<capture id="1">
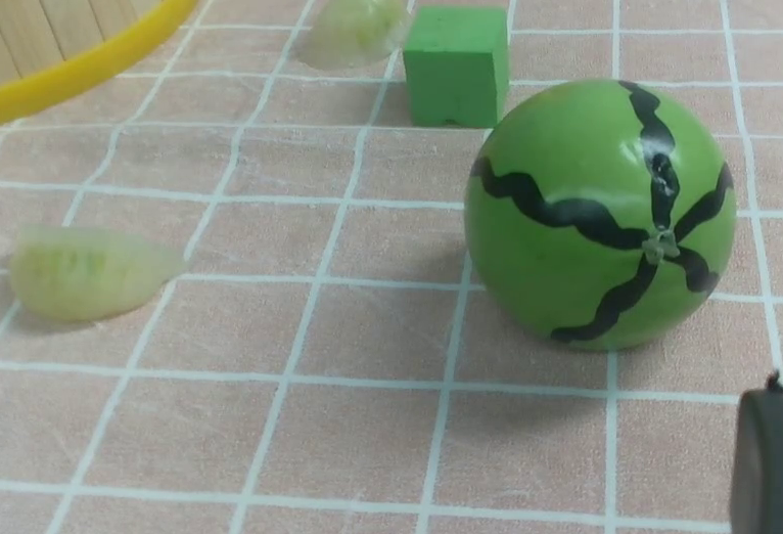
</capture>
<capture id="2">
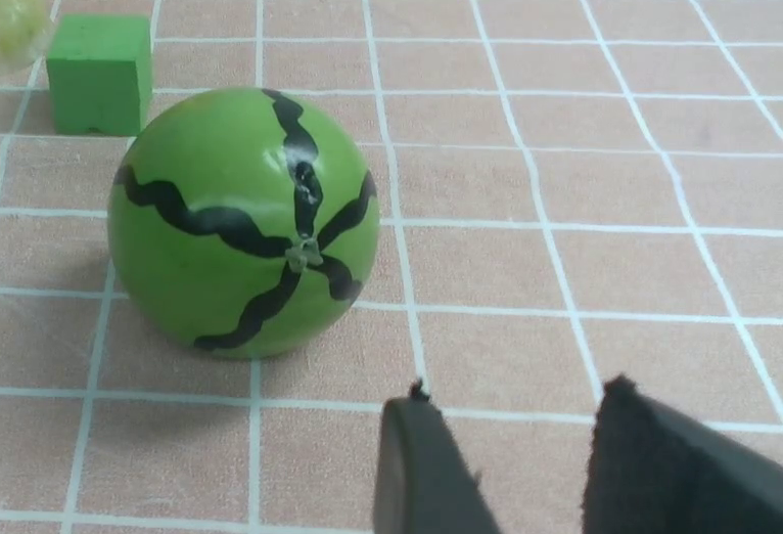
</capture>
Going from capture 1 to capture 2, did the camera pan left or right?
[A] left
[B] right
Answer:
B
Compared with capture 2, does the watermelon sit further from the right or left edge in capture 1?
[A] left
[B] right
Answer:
A
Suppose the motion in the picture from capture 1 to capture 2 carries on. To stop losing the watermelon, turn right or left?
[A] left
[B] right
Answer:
A
